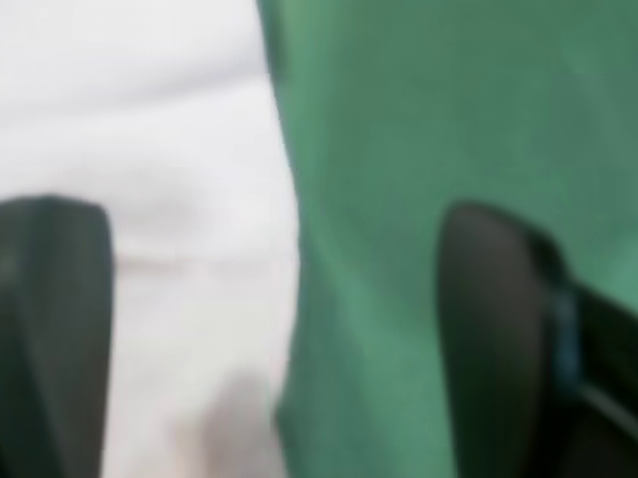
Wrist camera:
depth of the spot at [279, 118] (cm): 17.9
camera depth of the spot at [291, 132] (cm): 17.9
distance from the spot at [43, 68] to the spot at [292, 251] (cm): 6.8
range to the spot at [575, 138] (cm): 18.4
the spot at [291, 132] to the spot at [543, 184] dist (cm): 5.6
